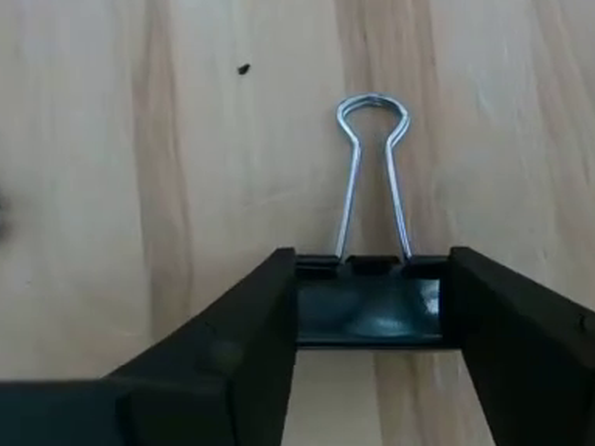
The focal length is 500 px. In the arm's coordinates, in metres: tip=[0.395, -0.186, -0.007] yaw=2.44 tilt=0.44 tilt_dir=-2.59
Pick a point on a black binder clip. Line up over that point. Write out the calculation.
Black binder clip: at (368, 308)
Where the gripper would land: (369, 265)
Error right in the image ≈ -0.003 m
Error up in the image ≈ -0.008 m
Image right, in the arm's axes = (cos(yaw), sin(yaw)) = (cos(2.44), sin(2.44)) = (-0.764, 0.645)
Image up, in the arm's axes = (-sin(yaw), cos(yaw)) = (-0.645, -0.764)
Move = error right × image right + error up × image up = -0.003 × (-0.764, 0.645) + (-0.008) × (-0.645, -0.764) = (0.007, 0.004) m
New position = tip + move = (0.395, -0.186) + (0.007, 0.004) = (0.402, -0.182) m
Length of the move = √(0.007² + 0.004²) = 0.008 m
Lined up already (within 0.02 m)? 0.008 < 0.02, so yes
